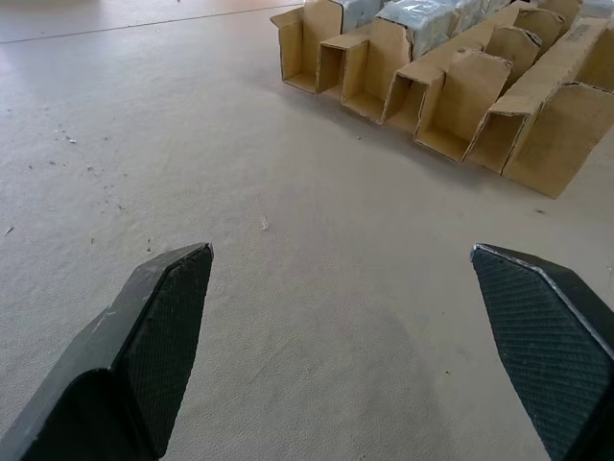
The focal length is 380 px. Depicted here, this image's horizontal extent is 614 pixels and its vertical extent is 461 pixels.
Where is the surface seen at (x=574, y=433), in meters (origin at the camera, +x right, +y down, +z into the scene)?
(0.044, 0.033, 0.061)

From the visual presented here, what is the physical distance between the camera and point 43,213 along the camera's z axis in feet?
0.478

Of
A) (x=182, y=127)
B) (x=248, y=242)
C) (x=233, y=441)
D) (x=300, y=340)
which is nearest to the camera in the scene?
(x=233, y=441)

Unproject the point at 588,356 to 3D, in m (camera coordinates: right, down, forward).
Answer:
(0.046, 0.021, 0.061)

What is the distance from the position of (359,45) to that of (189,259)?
0.174 metres

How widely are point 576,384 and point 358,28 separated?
0.724ft

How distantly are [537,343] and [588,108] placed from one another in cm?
14.3

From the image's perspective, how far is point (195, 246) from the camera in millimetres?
99

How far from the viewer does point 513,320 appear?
0.265ft

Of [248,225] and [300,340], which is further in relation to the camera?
[248,225]

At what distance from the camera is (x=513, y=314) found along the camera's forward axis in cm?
8.1

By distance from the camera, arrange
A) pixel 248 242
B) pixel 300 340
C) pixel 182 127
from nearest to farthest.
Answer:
pixel 300 340, pixel 248 242, pixel 182 127

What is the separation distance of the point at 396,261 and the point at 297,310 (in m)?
0.042

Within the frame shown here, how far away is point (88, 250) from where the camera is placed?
5.31 inches

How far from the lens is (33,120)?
0.188 meters

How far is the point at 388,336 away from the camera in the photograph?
0.390 feet

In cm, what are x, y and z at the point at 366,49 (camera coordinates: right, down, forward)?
(3.4, -10.5, 21.4)

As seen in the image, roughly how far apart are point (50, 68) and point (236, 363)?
0.741ft

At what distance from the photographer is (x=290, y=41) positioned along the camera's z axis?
231 mm

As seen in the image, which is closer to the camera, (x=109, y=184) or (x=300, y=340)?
(x=300, y=340)

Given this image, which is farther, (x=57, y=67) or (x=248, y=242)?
(x=57, y=67)

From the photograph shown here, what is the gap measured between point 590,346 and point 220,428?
8.3cm

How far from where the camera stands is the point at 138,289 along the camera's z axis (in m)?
0.071
